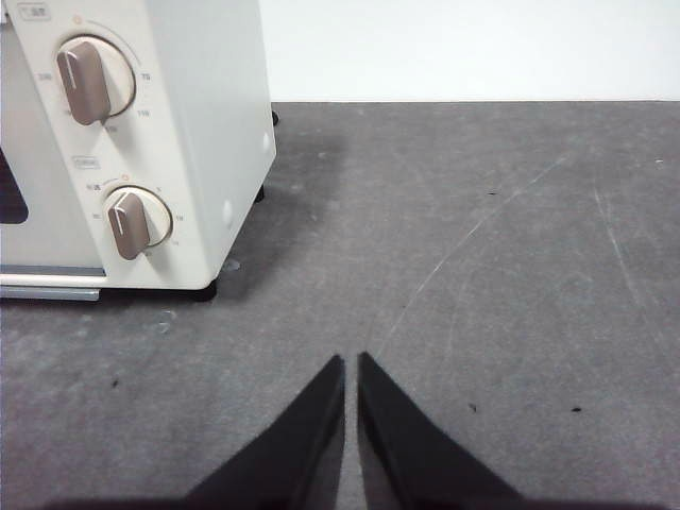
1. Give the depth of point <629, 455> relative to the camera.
227 mm
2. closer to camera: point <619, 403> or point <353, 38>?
point <619, 403>
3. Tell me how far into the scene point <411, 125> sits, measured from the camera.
609 mm
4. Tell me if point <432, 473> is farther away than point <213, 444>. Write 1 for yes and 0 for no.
0
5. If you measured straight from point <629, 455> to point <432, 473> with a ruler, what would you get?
208 mm
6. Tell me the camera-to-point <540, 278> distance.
341 mm
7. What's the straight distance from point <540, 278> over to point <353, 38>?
452 mm
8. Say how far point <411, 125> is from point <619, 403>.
435 mm
